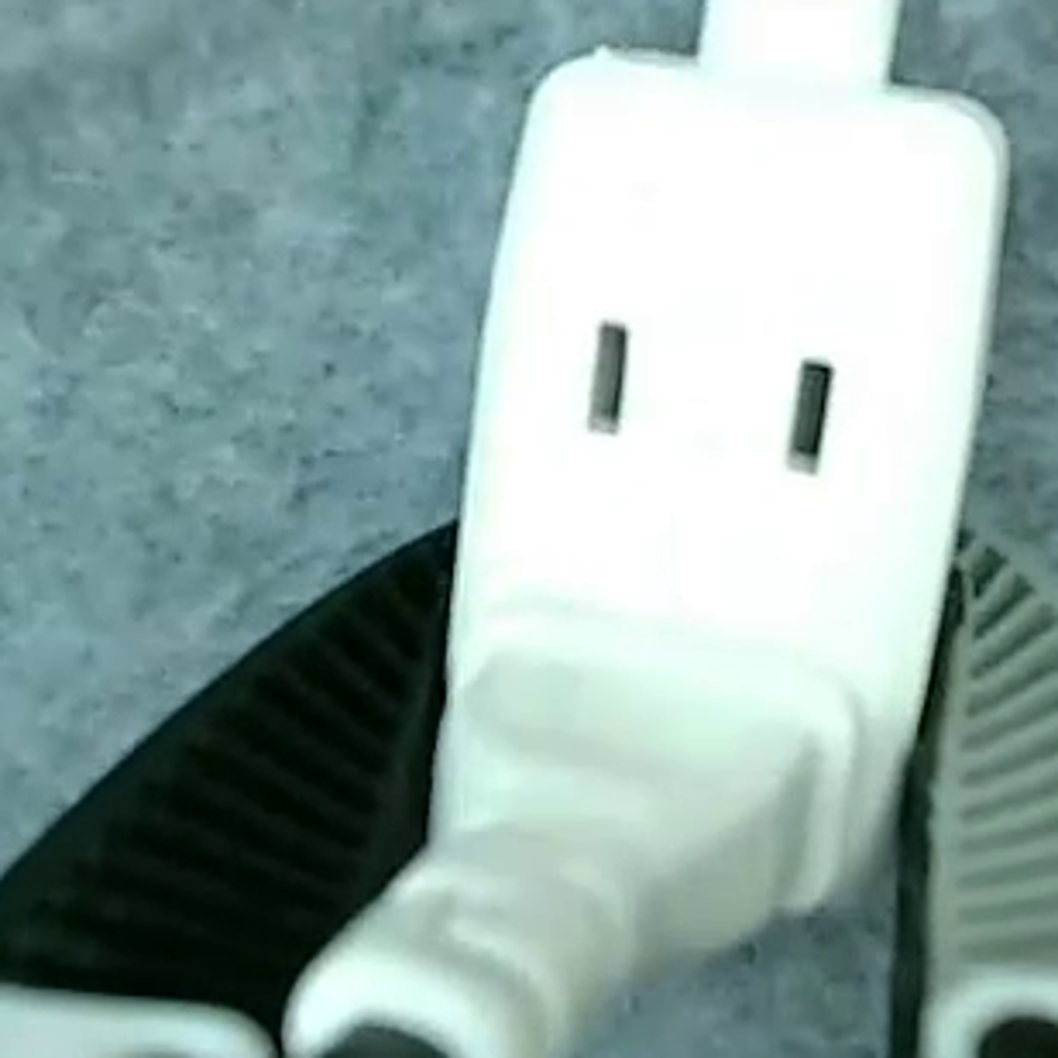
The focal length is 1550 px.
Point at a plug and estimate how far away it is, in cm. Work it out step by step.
Pixel: (733, 372)
Edges: (464, 500), (935, 625)
Apparent span = √((935 - 464)² + (625 - 500)²) = 487 px
Real span ≈ 3.1 cm
Distance from the camera = focal length · real span / apparent span = 1550 · 3.1 / 487 = 9.9 cm
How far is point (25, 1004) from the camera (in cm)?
7.5
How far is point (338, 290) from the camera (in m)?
0.11
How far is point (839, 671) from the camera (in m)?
0.10
